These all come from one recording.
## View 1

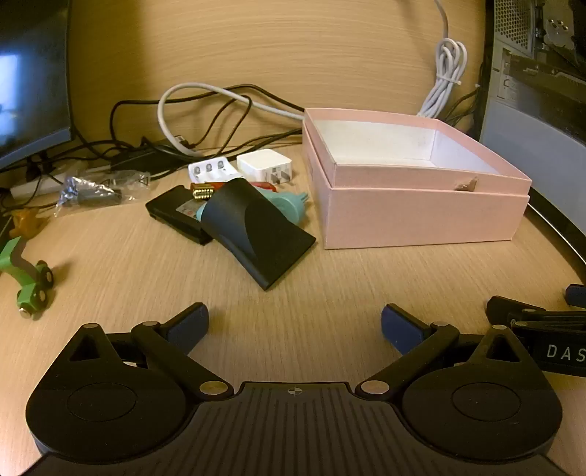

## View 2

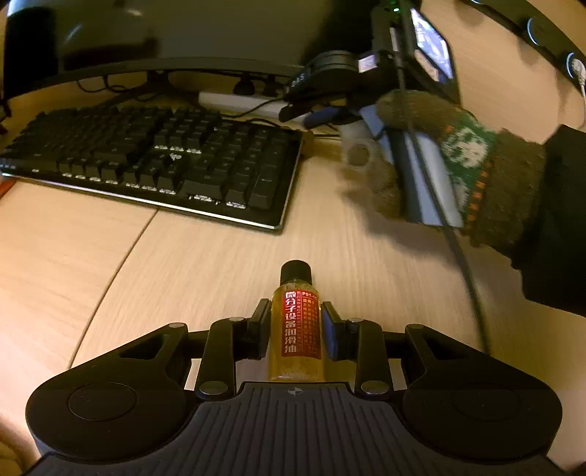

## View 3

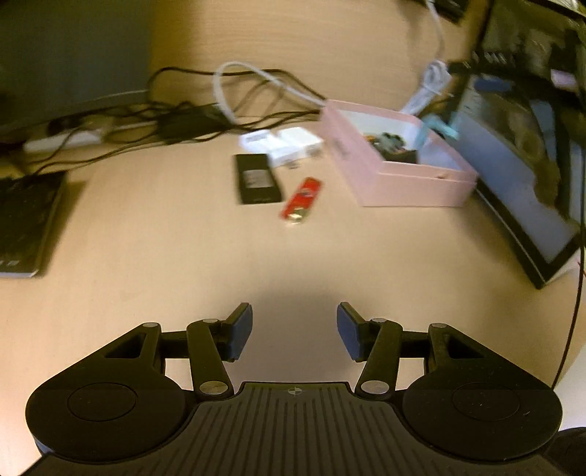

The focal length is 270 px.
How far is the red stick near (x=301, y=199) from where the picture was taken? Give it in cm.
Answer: approximately 30.9 centimeters
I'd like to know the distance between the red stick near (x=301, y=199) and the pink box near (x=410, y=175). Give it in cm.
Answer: approximately 13.6 centimeters
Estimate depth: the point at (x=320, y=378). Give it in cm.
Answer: approximately 18.8 centimeters
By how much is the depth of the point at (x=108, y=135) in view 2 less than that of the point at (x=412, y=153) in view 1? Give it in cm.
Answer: 12.1 centimeters
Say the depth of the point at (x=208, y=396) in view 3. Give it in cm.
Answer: approximately 5.8 centimeters
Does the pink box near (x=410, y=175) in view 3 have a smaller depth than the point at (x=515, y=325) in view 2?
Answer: no
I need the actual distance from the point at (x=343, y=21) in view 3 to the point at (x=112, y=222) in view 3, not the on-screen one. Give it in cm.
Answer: approximately 45.3 centimeters
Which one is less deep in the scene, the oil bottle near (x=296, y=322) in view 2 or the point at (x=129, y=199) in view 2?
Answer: the oil bottle near (x=296, y=322) in view 2
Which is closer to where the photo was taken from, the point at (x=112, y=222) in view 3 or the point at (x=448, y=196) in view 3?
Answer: the point at (x=112, y=222) in view 3
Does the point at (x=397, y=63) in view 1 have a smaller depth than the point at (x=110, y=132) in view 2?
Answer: no
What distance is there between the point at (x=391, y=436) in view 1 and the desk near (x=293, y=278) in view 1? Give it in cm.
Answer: approximately 14.0 centimeters
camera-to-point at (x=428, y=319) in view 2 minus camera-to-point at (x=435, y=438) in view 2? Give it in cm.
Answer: approximately 14.3 centimeters
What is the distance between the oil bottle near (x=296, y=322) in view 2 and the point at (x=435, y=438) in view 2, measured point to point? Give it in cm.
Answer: approximately 8.5 centimeters
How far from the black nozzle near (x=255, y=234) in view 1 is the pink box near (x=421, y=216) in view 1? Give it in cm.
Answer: approximately 12.1 centimeters
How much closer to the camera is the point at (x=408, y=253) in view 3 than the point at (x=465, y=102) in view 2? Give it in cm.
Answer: 8.9 centimeters
